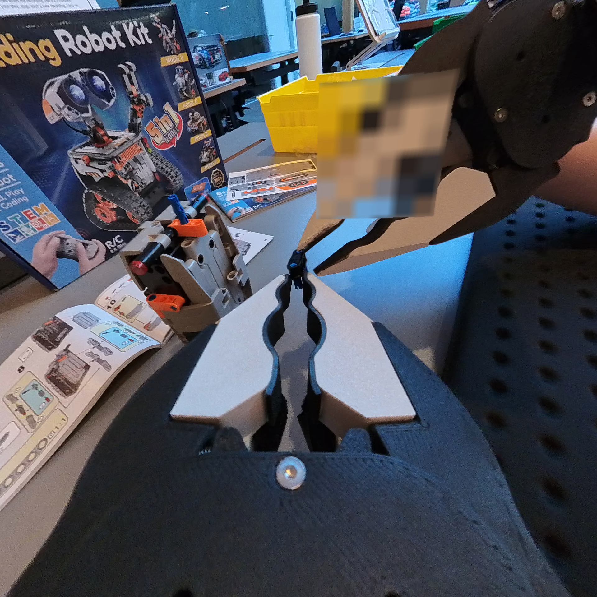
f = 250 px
Operator: Tell me whether point (76,75) is closer to the camera than point (214,437).
Robot: no
Operator: Tell me whether point (84,404) is closer to the camera than point (117,21).
Robot: yes
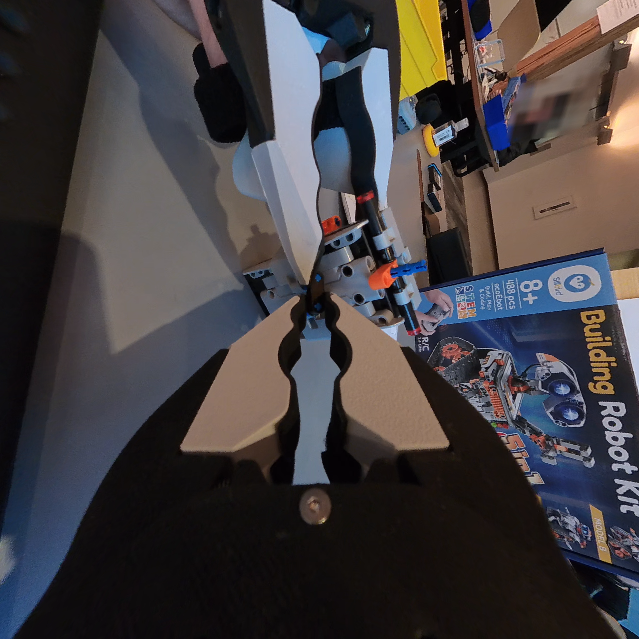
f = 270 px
Operator: Tell me whether point (135,237) is closer to the camera than point (438,125).
Robot: yes
Operator: Tell me whether point (472,167) is closer to the camera than point (339,151).
Robot: no
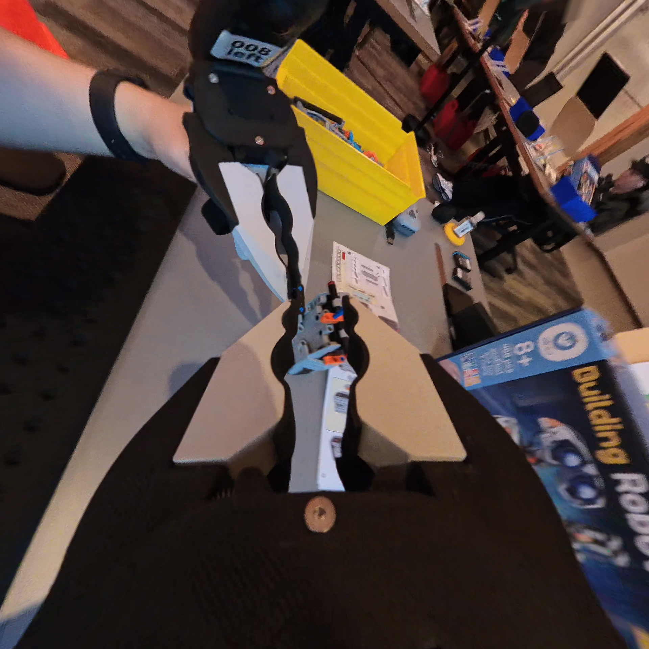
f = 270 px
Operator: Tell me whether point (320,390) is closer to the camera than point (74,365).
Robot: no
Operator: Tell me whether point (201,395) is closer to the camera than point (605,355).
Robot: yes
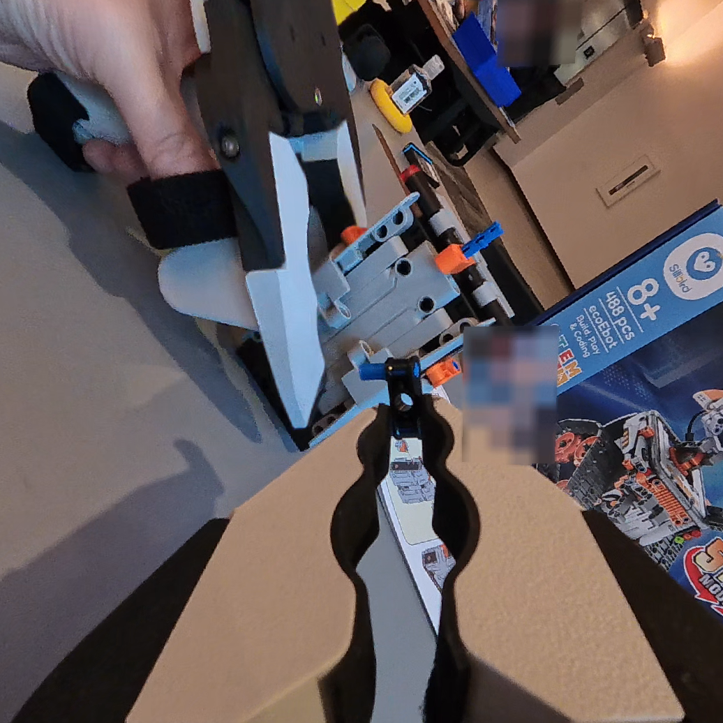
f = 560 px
Operator: Tell me whether point (454,70) is closer to the camera than point (593,314).
Robot: no
Operator: Tell me whether point (511,282) is closer to the camera than point (516,668).
Robot: no
